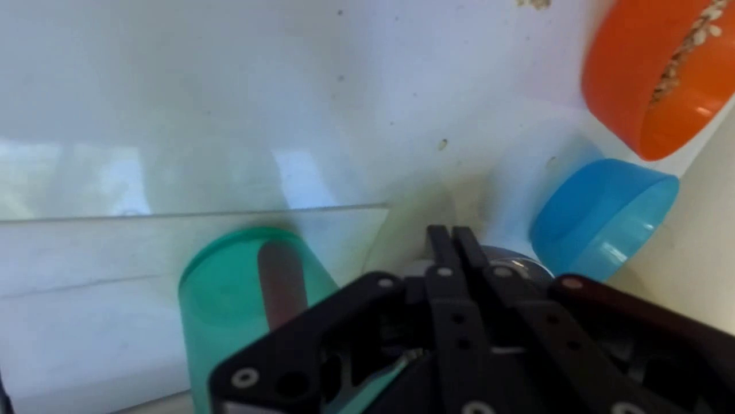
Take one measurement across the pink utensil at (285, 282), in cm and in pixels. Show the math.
True size ≈ 1.8 cm
Edge pixels: (261, 287), (304, 280)
Size in the image = √((304 − 261)² + (287 − 280)²) = 44 px
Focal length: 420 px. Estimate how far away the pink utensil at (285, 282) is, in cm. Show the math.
Distance from the camera = focal length × true size / size in the image = 420 × 1.8 / 44 = 17.2 cm
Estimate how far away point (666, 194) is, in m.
0.322
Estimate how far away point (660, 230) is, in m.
0.550
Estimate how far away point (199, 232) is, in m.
0.180
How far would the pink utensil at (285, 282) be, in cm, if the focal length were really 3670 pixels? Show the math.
Distance from the camera = focal length × true size / size in the image = 3670 × 1.8 / 44 = 150.1 cm
